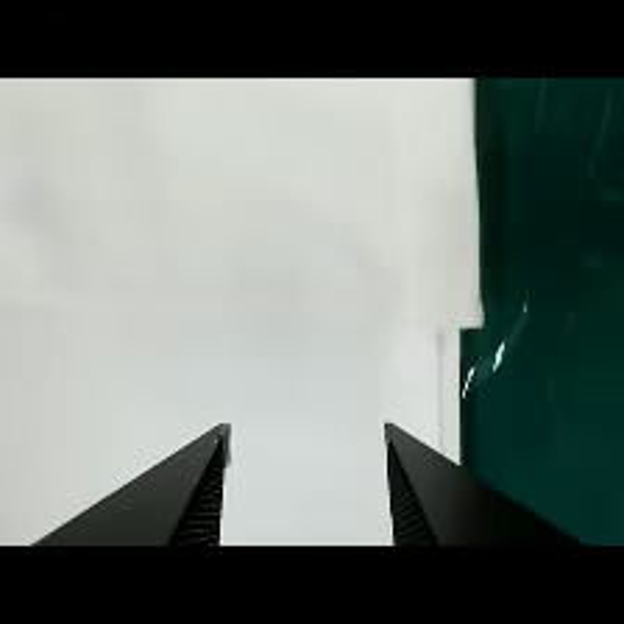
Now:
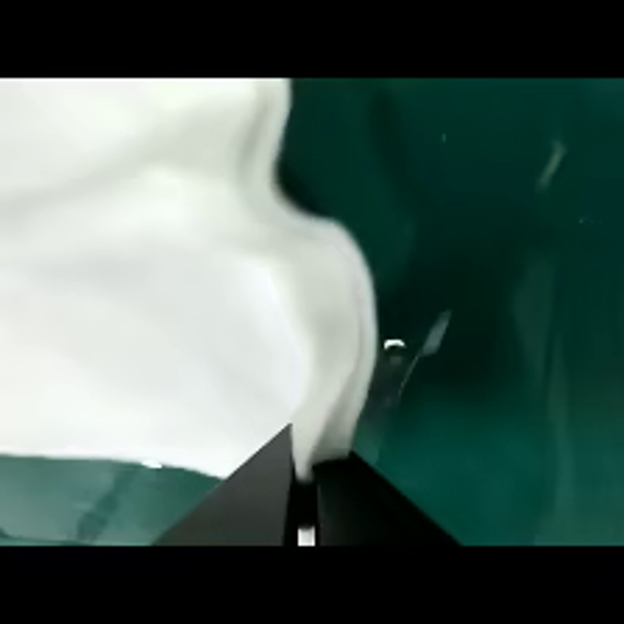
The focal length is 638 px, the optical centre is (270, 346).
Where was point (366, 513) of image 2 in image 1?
on the gripper
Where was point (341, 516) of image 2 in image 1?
on the gripper
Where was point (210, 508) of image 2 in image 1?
on the gripper
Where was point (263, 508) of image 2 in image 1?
on the gripper
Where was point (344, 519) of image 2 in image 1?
on the gripper
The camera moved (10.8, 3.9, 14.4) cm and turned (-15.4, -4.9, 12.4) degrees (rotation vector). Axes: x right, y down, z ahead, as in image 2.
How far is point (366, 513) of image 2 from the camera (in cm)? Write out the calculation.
Same point in image 1: it moves with the camera, so can't triangulate
Depth by eye ≈ 11.7 cm
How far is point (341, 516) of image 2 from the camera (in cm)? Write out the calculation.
Same point in image 1: it moves with the camera, so can't triangulate
Depth by eye ≈ 11.9 cm
